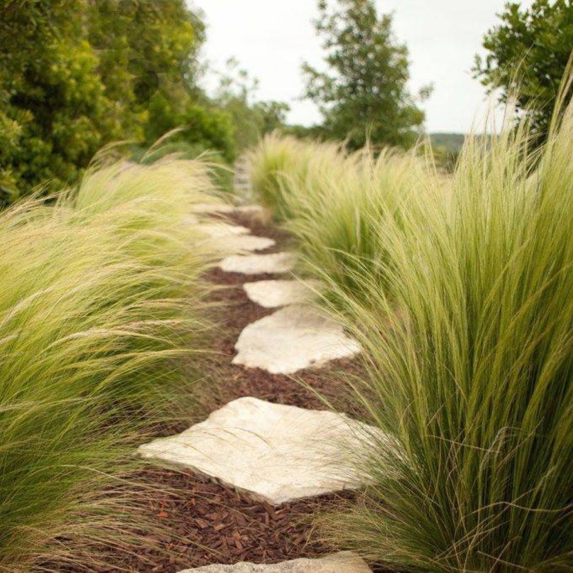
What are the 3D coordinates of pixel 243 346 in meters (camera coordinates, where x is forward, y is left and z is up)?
(2.88, 0.21, -0.30)

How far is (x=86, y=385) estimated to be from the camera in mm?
1695

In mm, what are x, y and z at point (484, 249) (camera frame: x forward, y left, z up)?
(1328, -453, 84)

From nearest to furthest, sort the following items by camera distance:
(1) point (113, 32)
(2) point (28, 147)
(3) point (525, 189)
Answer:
(3) point (525, 189) → (2) point (28, 147) → (1) point (113, 32)

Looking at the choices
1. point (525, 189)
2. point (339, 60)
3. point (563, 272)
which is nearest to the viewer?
point (563, 272)

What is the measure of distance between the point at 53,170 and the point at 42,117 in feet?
1.49

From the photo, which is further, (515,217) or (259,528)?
(259,528)

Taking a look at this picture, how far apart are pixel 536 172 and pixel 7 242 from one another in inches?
56.2

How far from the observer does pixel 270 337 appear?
297 centimetres

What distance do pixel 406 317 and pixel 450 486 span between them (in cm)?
41

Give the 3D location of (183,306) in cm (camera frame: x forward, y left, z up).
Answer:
(221, 39, -8)

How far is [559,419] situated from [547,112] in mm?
2233

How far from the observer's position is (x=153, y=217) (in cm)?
261

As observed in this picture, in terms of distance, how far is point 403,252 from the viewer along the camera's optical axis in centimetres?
149

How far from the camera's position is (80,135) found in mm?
4109

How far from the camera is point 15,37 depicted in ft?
10.7

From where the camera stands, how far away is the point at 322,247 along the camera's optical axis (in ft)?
10.4

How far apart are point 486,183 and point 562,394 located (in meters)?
0.61

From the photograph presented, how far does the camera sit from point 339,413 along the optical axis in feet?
5.12

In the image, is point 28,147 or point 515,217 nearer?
point 515,217

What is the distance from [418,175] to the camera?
2027 millimetres

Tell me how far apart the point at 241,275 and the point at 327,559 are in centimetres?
312

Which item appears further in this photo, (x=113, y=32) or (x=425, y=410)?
(x=113, y=32)
